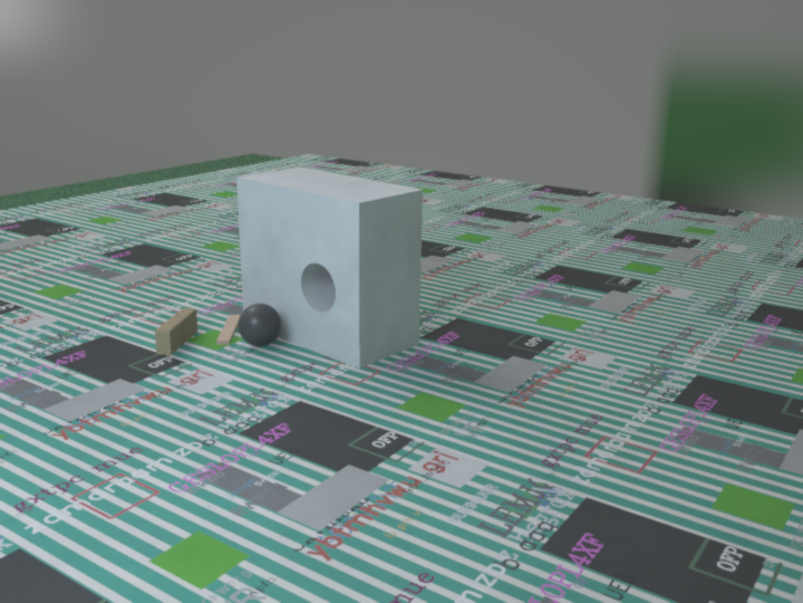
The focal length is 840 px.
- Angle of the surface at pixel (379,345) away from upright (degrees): 0°
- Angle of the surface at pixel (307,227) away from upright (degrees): 0°
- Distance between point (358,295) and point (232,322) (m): 0.17 m
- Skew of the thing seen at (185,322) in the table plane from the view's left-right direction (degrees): 81°
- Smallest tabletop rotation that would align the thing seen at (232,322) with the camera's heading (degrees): 2°
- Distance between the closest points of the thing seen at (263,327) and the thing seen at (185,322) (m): 0.05 m
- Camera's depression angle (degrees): 19°
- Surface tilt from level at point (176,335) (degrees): 89°
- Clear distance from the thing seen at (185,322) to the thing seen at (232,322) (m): 0.02 m
